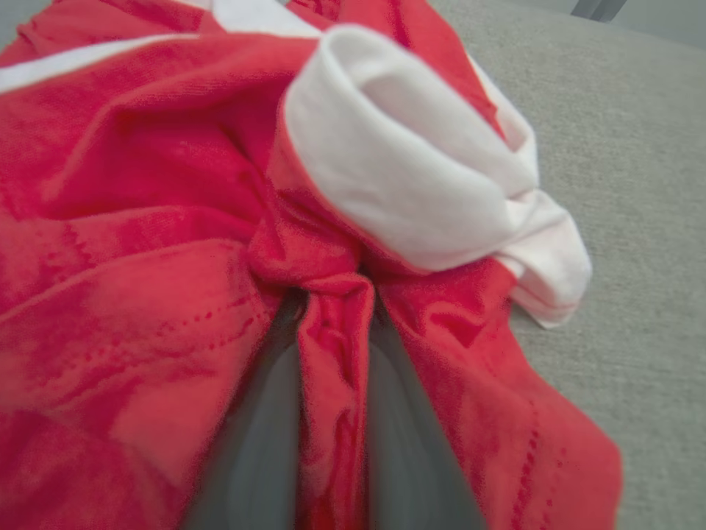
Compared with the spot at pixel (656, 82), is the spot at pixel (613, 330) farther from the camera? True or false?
false
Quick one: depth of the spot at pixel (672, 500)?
about 9.7cm
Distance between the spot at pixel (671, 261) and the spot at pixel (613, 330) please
about 4.1cm
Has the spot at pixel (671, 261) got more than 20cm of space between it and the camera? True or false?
false
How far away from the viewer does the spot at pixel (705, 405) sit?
about 11.0cm
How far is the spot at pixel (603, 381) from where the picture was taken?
about 10.8cm
